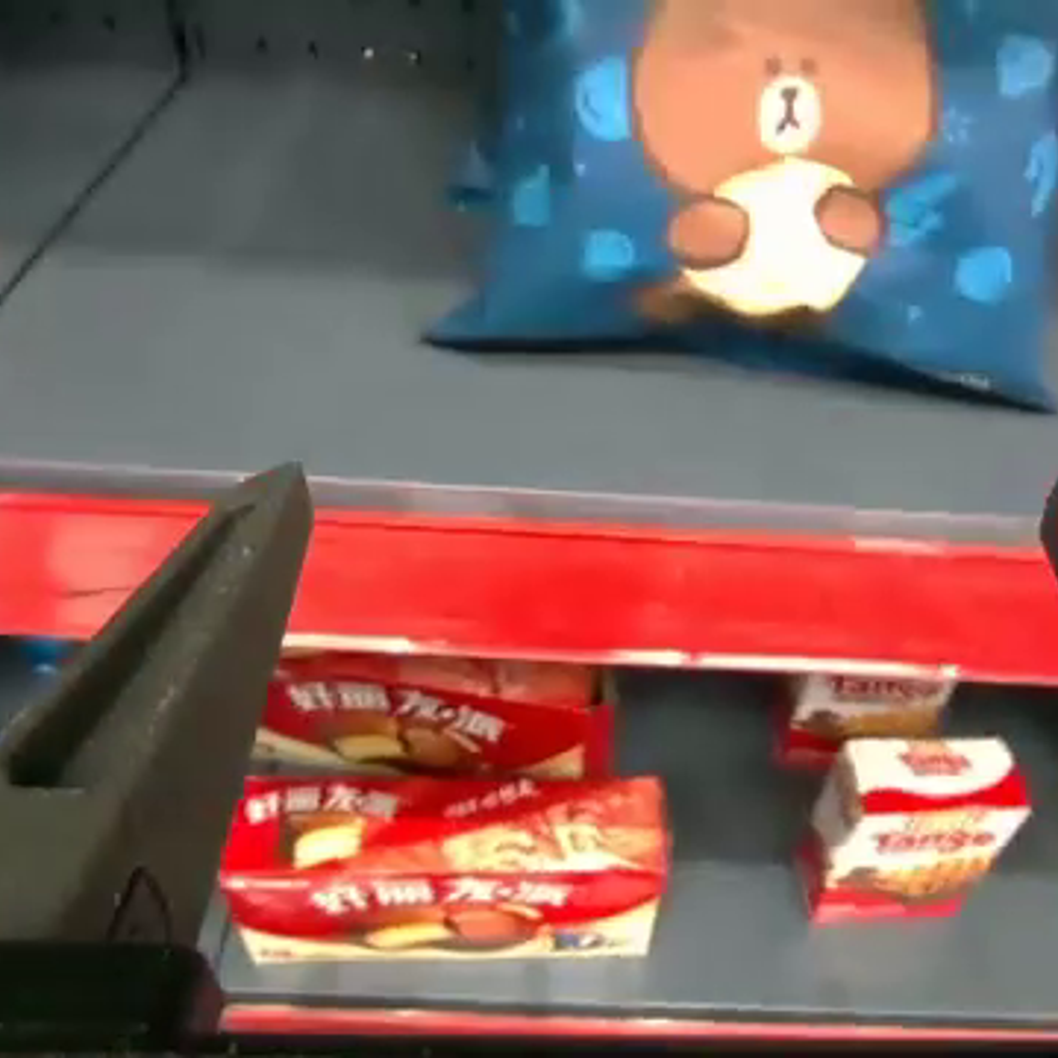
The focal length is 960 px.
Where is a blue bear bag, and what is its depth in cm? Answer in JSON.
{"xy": [768, 166], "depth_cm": 26.7}
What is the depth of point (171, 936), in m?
0.08
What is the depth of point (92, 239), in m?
0.35
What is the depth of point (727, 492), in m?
0.28
